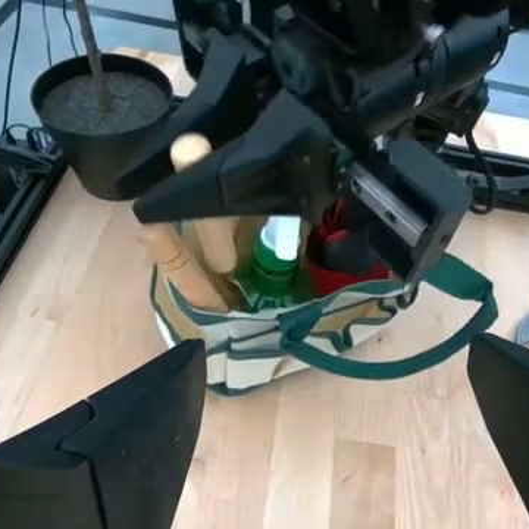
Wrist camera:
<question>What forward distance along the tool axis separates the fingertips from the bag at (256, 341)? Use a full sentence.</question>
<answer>In the pointing direction, the distance still to close between the jaws and the bag at (256, 341) is 0.129 m.</answer>
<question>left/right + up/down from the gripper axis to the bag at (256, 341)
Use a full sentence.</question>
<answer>To center the bag at (256, 341) on the tool axis, the gripper moves 0.029 m left and 0.067 m down.</answer>
